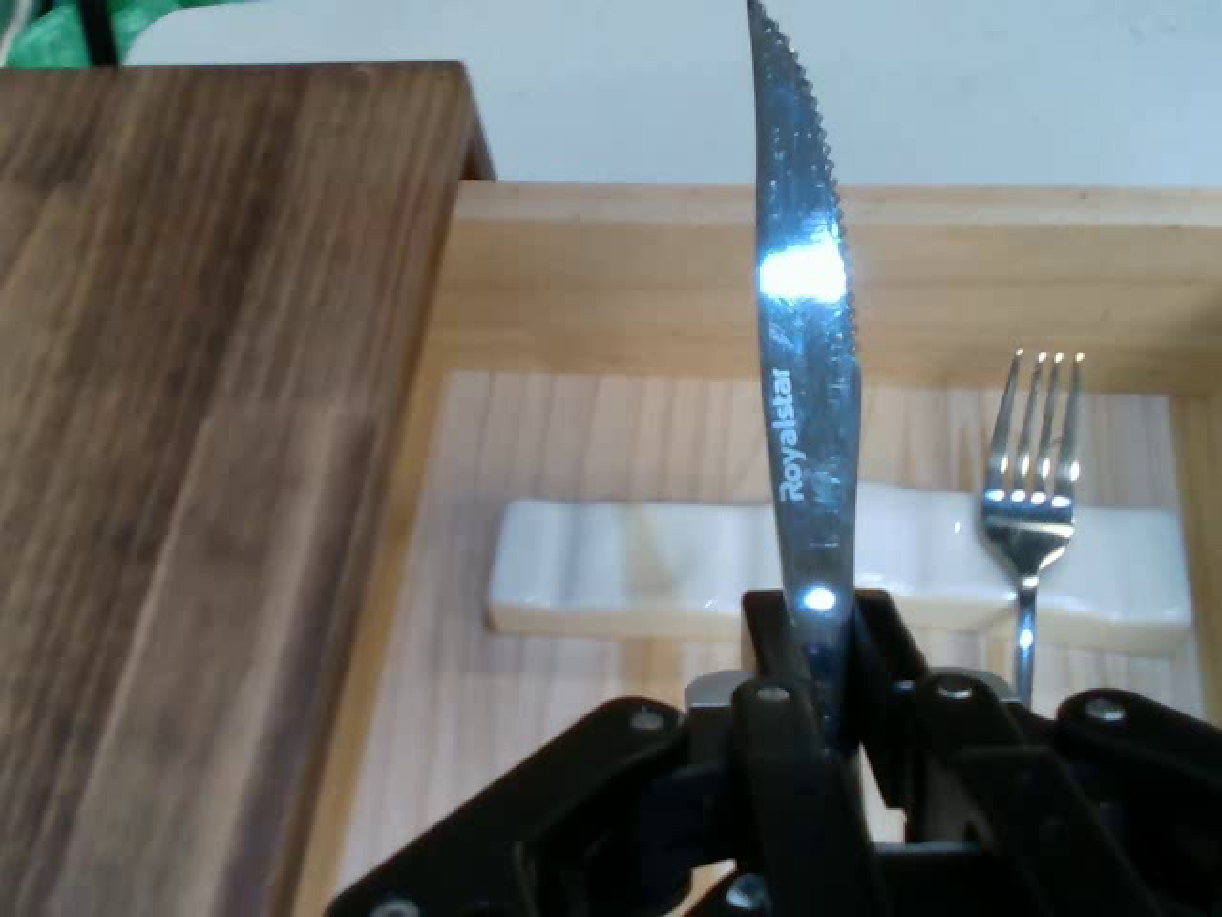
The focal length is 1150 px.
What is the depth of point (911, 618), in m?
0.370
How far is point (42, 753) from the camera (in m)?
0.272
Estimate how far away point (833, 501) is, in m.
0.176
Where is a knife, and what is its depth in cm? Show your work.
Pixel: (808, 335)
Edges: (762, 373), (858, 365)
Apparent span = √((858 - 762)² + (373 - 365)²) = 96 px
True span ≈ 1.4 cm
Distance from the camera = focal length × true span / apparent span = 1150 × 1.4 / 96 = 16.8 cm
